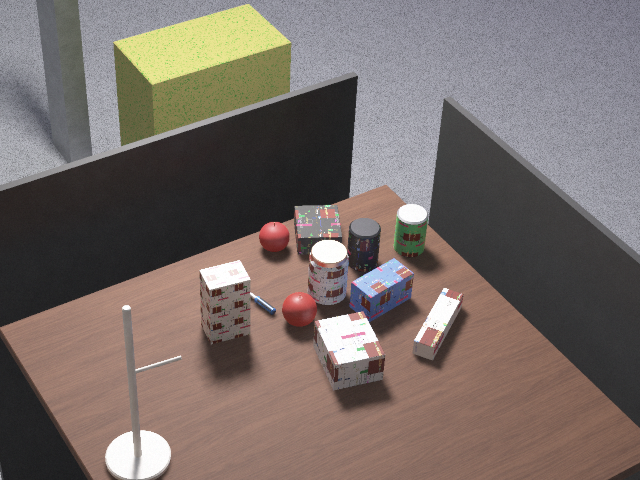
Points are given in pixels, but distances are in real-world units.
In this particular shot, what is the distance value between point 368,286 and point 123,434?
2.103 feet

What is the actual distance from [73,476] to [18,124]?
6.076ft

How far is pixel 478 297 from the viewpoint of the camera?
2974mm

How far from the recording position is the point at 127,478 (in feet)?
8.272

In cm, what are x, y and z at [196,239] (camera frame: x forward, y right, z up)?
(327.0, -31.3, 0.1)

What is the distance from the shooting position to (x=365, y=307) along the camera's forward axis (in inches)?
113.38

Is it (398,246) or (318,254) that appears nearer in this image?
(318,254)

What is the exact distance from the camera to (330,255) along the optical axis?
2.868 m

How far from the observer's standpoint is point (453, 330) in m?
2.888

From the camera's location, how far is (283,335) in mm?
2855

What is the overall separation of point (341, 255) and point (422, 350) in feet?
0.911

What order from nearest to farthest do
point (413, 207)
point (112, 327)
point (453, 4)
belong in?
point (112, 327)
point (413, 207)
point (453, 4)

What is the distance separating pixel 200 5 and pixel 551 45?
1.542 m

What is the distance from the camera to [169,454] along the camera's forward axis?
8.434 ft

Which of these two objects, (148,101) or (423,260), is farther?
(148,101)

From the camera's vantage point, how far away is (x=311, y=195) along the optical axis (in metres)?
3.411

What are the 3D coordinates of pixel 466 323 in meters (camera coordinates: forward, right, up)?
(2.907, 0.330, -0.188)
